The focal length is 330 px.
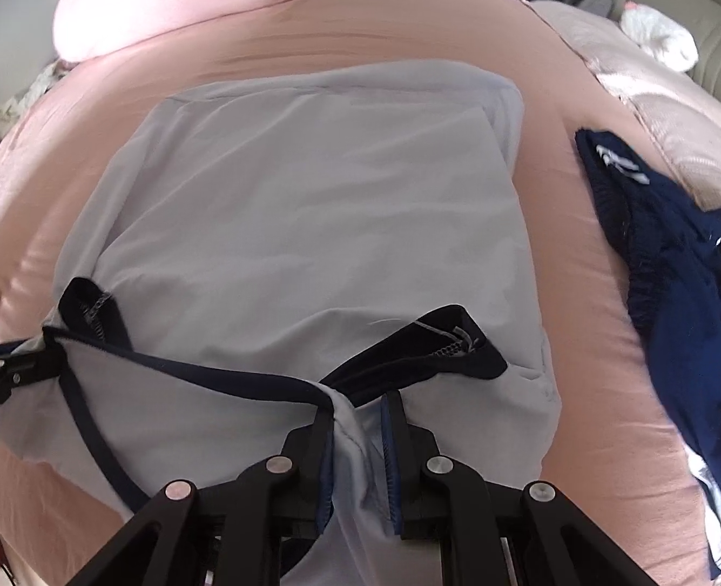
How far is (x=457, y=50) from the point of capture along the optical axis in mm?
355

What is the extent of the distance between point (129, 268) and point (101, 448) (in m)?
0.110

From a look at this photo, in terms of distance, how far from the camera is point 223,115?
236 mm

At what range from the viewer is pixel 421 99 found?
0.238m

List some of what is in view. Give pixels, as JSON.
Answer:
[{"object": "pillow", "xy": [177, 2]}, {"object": "dark blue shorts", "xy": [689, 289]}]

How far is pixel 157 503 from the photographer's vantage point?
5.5cm

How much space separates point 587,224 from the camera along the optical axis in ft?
0.672

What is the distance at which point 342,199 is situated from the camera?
0.189 meters

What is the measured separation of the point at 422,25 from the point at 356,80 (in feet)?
1.102

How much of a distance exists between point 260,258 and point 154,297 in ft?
0.216

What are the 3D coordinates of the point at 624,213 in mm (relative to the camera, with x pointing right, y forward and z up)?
(197, 190, 64)

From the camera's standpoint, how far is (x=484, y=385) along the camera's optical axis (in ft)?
0.408

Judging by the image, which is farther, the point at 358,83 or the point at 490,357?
the point at 358,83

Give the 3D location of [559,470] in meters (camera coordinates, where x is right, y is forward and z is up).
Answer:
(0.101, 0.132, -0.089)

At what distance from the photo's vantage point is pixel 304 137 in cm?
21.4

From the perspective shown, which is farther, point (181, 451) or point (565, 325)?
point (565, 325)

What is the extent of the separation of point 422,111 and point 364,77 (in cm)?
6.1

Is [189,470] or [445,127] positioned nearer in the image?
[189,470]
